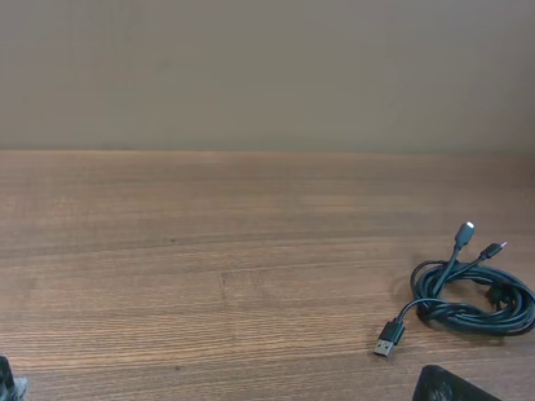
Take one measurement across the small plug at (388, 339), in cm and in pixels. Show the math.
Physical size: about 3.0 cm
Opposite edges: (381, 355), (397, 321)
Apparent size = sqrt((397 - 381)^2 + (355 - 321)^2) = 38 px
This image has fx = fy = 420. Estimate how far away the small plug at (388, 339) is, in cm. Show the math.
Depth = focal length * physical size / apparent size = 420 * 3.0 / 38 = 33.2 cm
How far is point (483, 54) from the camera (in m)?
0.619
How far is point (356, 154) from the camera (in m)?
0.659
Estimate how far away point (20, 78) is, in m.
0.545
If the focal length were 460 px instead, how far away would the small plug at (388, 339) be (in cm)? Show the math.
Depth = focal length * physical size / apparent size = 460 * 3.0 / 38 = 36.3 cm
